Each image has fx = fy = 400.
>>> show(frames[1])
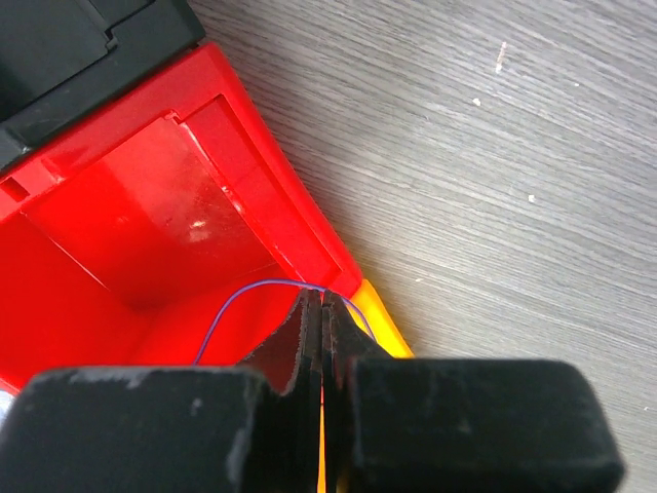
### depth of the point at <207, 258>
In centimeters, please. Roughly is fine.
23 cm

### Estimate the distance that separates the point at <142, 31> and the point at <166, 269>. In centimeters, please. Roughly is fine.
15 cm

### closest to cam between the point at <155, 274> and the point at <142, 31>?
the point at <142, 31>

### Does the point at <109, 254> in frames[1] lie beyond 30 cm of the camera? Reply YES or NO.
NO

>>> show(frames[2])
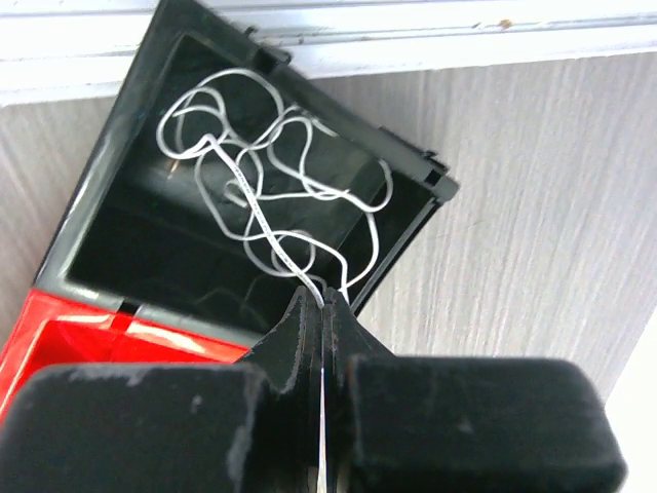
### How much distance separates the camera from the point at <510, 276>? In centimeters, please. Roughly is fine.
36 cm

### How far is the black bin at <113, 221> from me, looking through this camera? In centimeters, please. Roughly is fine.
22 cm

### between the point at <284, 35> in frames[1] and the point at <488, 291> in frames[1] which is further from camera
the point at <488, 291> in frames[1]

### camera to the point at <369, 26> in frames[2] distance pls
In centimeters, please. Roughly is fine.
22 cm

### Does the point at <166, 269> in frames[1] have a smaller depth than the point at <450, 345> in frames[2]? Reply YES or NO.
YES

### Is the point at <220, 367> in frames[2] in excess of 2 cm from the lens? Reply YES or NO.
YES

